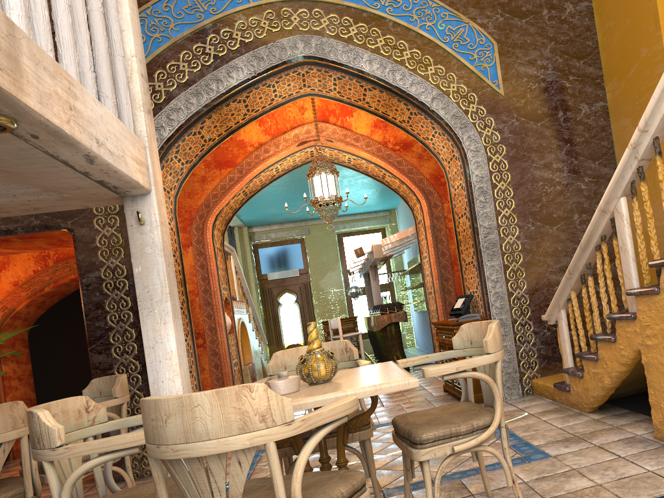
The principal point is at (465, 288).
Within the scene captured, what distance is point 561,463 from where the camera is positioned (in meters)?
4.10

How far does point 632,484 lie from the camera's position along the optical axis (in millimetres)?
3481

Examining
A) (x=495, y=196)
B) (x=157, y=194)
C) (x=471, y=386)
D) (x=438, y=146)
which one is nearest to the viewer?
(x=471, y=386)

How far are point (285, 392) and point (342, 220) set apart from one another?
1495cm

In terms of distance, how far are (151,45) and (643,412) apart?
6514mm

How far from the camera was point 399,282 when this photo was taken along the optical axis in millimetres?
17579

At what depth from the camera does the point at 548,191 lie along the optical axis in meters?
7.09

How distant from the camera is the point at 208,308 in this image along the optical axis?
9016 millimetres

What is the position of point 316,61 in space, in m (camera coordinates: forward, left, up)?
(6.51, 1.79, 2.67)

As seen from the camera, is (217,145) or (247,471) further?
(217,145)

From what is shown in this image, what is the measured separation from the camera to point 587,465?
3.96 m

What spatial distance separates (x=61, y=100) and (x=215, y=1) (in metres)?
4.25

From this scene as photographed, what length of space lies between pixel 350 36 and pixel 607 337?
185 inches

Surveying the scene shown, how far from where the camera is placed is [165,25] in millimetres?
6105

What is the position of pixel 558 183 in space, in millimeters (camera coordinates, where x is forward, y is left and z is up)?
(7124, -1182, 1359)

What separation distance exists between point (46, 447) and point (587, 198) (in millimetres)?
6214

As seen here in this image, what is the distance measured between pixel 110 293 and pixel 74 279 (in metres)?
3.71

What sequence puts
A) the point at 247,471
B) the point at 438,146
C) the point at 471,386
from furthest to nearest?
the point at 438,146 > the point at 471,386 > the point at 247,471

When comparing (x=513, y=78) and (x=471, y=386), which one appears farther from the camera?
(x=513, y=78)

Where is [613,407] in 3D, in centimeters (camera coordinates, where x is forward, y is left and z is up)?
(552, -150, -119)

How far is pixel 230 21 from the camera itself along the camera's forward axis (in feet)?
20.6

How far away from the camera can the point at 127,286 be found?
19.3ft

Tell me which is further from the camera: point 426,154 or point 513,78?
point 426,154
